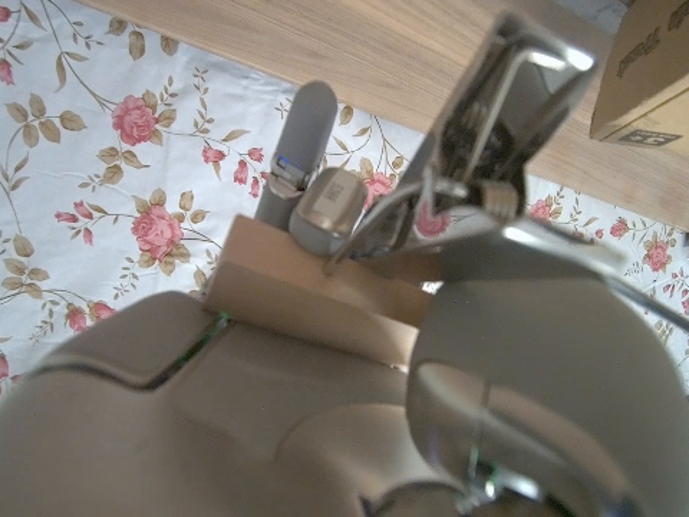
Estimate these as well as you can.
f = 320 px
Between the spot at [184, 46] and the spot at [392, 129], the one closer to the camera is the spot at [184, 46].
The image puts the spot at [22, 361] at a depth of 0.38m.
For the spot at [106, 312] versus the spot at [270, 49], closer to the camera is the spot at [270, 49].
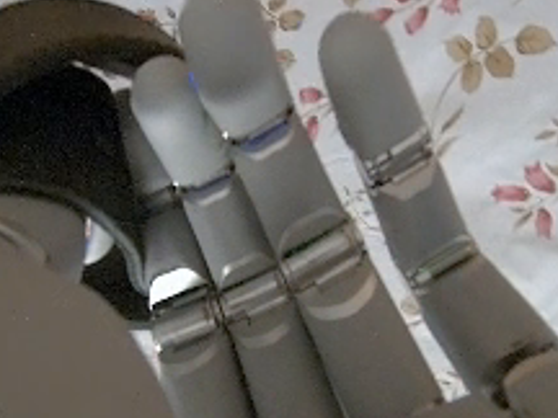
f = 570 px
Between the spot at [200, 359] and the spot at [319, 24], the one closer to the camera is the spot at [200, 359].
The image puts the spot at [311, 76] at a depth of 0.49m.
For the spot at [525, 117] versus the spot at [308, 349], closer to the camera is the spot at [308, 349].
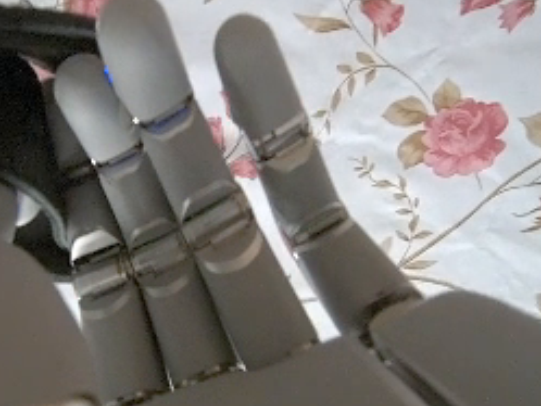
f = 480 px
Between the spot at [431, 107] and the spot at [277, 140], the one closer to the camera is the spot at [277, 140].
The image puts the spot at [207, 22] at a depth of 0.36m.
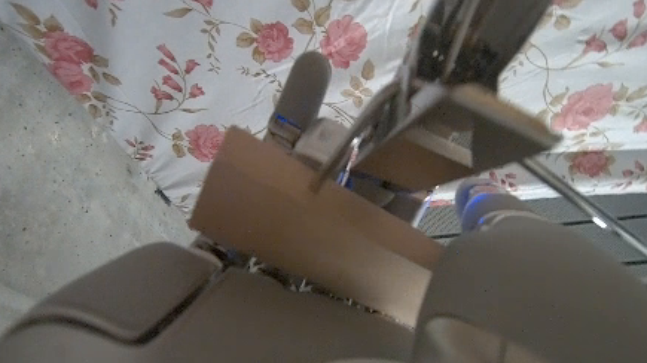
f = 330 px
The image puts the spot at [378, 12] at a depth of 0.42m.
